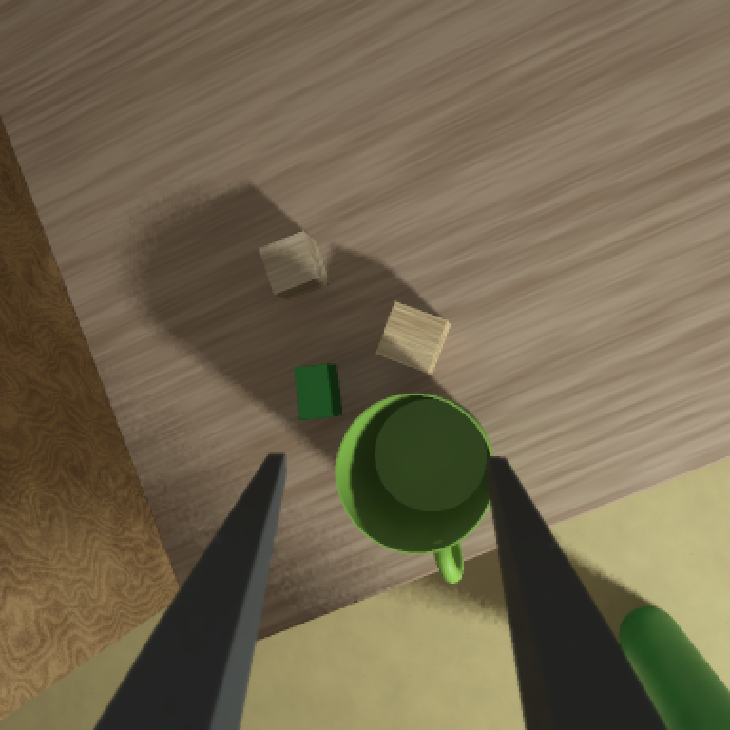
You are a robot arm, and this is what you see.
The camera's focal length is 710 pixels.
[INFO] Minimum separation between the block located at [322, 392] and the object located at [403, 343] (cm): 3.4
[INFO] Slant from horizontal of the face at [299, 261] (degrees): 0
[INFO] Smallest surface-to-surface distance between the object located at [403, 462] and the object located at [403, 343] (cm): 1.4
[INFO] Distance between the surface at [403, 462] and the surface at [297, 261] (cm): 15.3
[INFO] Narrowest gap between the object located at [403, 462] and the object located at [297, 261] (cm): 9.6
